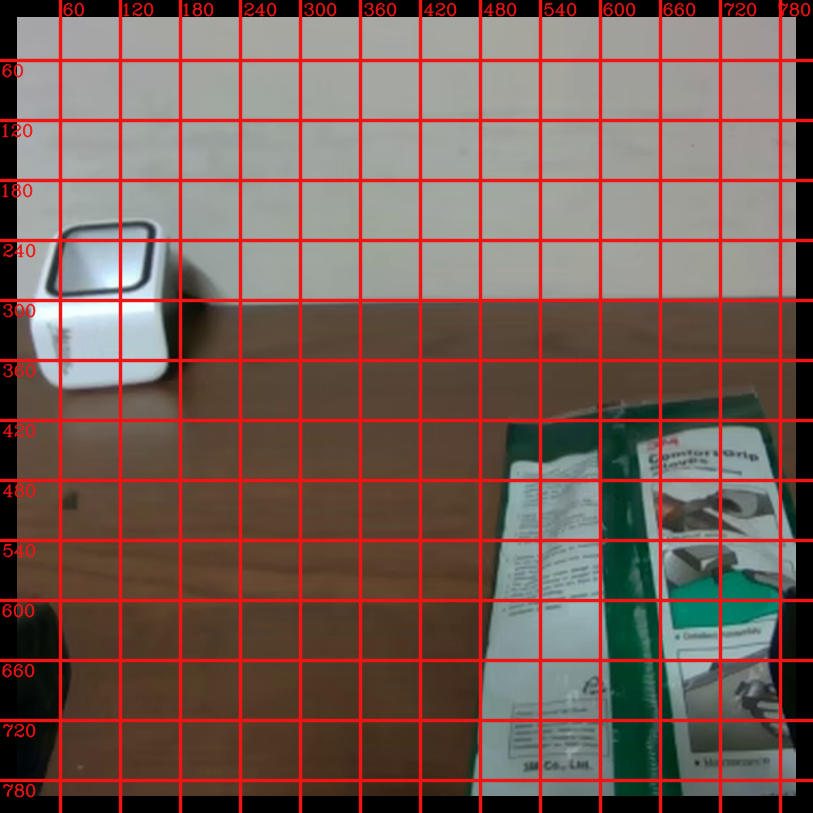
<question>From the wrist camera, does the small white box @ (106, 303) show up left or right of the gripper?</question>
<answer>left</answer>
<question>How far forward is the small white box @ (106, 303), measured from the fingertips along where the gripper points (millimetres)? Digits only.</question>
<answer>391</answer>
